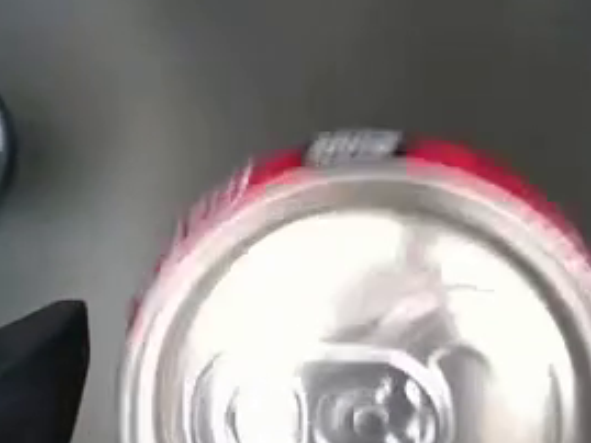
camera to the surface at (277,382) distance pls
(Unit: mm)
95 millimeters

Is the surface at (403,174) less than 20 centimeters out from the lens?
yes

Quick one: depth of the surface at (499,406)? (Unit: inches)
3.7 inches

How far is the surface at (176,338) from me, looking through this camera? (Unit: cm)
9.5 centimeters

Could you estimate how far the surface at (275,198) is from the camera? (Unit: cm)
9.4 centimeters

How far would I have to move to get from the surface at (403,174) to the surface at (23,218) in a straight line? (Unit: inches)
5.5 inches

